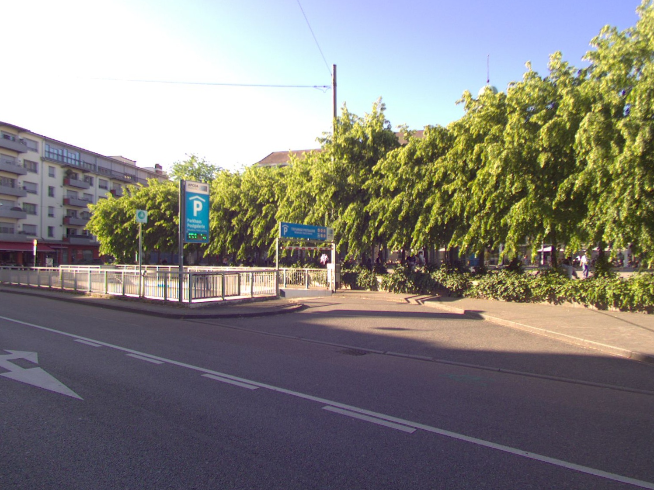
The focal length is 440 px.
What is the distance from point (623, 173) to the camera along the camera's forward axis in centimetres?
1201

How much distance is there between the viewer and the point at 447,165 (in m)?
15.7

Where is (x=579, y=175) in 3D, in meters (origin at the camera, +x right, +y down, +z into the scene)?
(7.01, -1.88, 12.83)

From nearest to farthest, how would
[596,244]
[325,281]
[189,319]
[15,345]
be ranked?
1. [15,345]
2. [189,319]
3. [596,244]
4. [325,281]

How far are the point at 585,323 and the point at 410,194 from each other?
329 inches

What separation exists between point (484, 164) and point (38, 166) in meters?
62.1

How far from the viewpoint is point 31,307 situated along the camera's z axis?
14.0m

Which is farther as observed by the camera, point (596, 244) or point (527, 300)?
point (527, 300)

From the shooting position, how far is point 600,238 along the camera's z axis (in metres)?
12.7

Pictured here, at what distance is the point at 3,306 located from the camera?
14.1m

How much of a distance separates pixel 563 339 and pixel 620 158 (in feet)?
15.9

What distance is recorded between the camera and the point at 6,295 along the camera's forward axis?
19.7m

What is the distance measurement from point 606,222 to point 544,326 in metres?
4.01

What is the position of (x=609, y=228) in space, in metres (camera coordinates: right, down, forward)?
(7.11, -0.40, 11.65)

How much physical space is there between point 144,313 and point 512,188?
1187 centimetres

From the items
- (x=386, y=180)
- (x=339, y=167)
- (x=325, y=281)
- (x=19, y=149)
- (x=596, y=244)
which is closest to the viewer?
(x=596, y=244)

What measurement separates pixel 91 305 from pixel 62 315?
9.55 ft

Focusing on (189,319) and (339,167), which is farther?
(339,167)

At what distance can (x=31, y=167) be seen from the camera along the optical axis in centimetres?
5655

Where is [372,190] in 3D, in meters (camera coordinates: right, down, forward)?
(1.88, -2.23, 18.56)

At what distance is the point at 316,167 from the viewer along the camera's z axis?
73.3 feet

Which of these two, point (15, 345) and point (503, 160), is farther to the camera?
point (503, 160)

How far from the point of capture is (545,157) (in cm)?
1295
